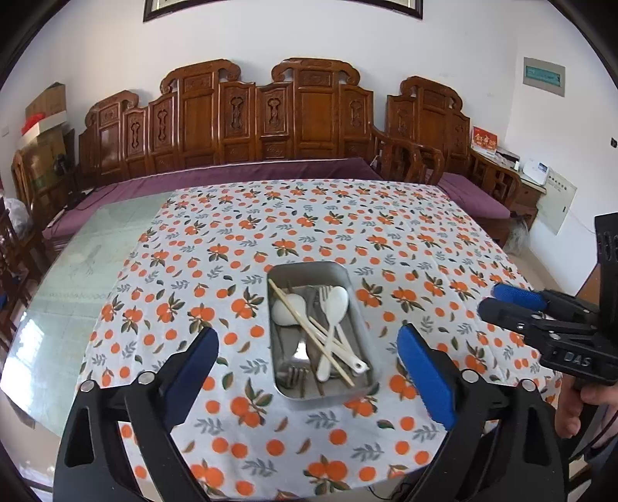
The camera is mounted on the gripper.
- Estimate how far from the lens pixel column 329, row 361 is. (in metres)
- 0.28 metres
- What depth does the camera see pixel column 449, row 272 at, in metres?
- 0.45 metres
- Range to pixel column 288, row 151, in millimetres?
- 1287 millimetres
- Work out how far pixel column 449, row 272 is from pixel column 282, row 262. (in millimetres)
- 355 millimetres
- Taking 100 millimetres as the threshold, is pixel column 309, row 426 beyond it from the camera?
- Yep
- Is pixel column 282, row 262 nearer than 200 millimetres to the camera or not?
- Nope
